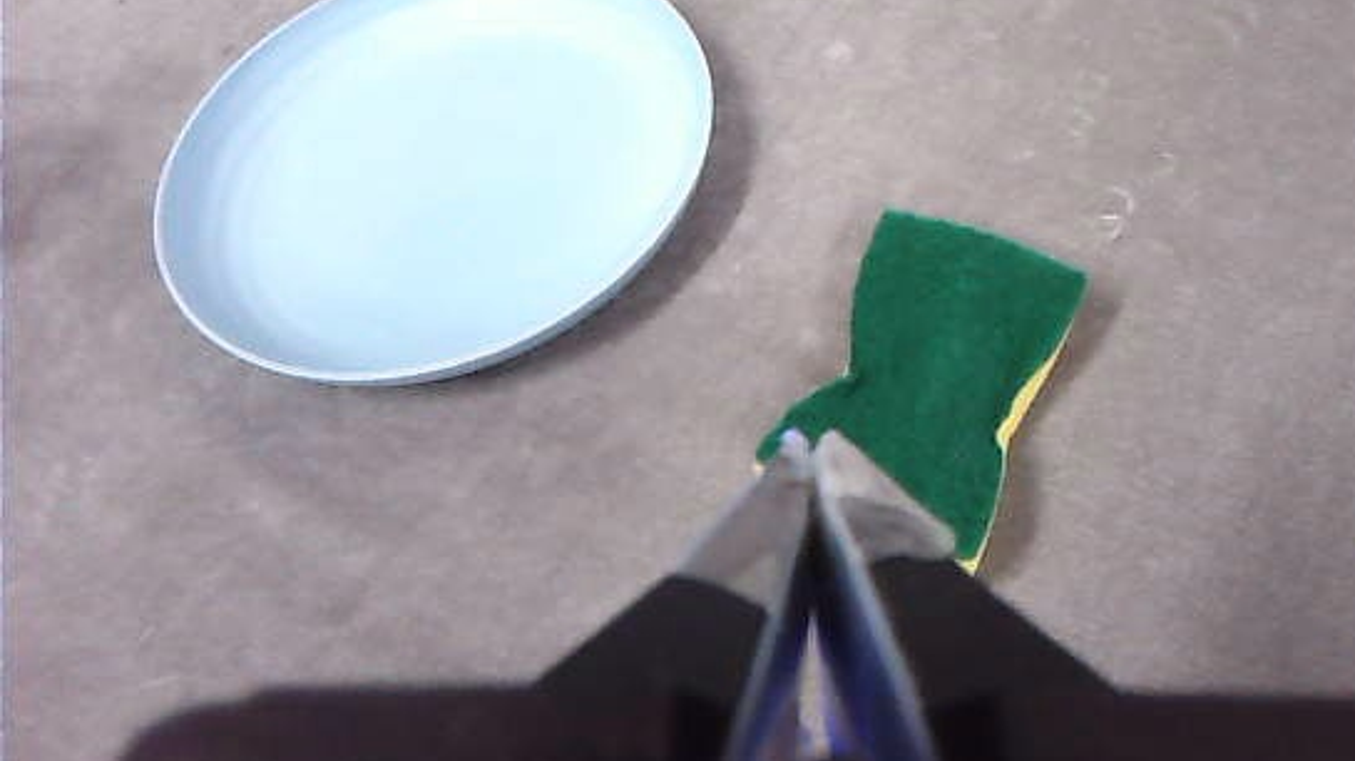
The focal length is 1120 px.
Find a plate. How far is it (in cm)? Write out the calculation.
Pixel: (441, 160)
Edge pixels: (156, 263), (710, 78)
Apparent span = sqrt((710 - 156)^2 + (263 - 78)^2) = 584 px
Actual span: about 19.8 cm
Depth = focal length * actual span / apparent span = 1120 * 19.8 / 584 = 38.0 cm
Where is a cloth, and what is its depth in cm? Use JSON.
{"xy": [958, 361], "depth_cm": 31.7}
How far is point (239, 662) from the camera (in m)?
0.324
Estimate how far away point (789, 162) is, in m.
0.411
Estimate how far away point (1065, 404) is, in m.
0.343
